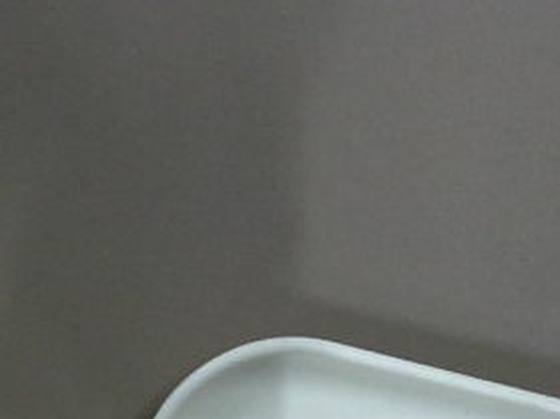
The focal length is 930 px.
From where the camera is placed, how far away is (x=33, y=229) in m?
0.22

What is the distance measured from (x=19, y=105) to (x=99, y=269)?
0.138 feet

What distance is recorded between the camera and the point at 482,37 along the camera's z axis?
0.22 meters

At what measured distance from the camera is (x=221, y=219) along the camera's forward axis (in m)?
0.22

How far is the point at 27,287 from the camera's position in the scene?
217 mm

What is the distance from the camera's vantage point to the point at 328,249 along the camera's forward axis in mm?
221

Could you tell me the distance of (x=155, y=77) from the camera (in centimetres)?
21.7

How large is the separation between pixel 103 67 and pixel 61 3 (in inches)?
0.68

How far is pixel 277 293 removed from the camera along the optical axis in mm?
221

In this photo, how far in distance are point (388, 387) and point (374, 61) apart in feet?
0.25

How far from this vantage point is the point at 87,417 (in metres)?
0.22

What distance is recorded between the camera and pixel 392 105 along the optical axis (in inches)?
8.71

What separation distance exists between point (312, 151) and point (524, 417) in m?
0.08

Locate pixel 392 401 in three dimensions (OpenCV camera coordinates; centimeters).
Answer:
(2.7, 4.6, 22.2)

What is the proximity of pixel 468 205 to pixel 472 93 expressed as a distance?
26mm

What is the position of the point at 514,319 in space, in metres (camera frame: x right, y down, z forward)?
(0.056, 0.027, 0.225)

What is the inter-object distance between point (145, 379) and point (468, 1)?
0.382 feet

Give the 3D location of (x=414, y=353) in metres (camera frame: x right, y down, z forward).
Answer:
(0.032, 0.035, 0.223)
